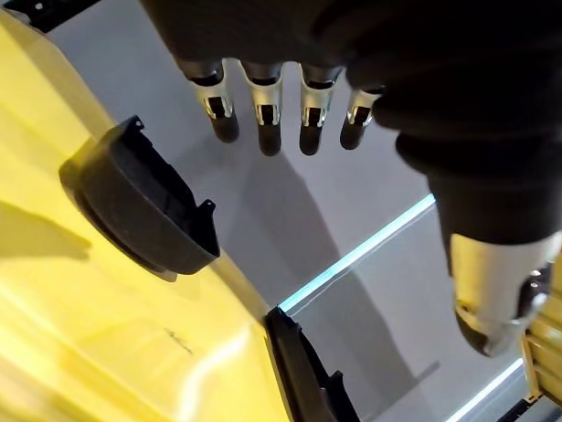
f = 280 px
[request] Tell me the distance from the camera to point [334, 233]. A rough figure will do. Reply in plain English.
[reply] 94 centimetres, roughly.
[request] How far is point [148, 406] away from point [316, 90]? A rough figure will do. Reply in plain English.
[reply] Around 17 centimetres.
[request] Work out which of point [503, 294] and point [316, 90] is closer to the camera. Reply in plain English.
[reply] Point [503, 294], I think.
[request] Depth check: is point [480, 299] in front of point [148, 406] from the camera's point of view?
[reply] yes
[request] how far is point [334, 233] from point [503, 294] in real life
A rough figure will do. Reply in plain English.
[reply] 87 centimetres or so.
[request] How far into the scene is point [83, 397], counting from the camera? A rough figure will do. Reply in plain English.
[reply] About 9 centimetres from the camera.
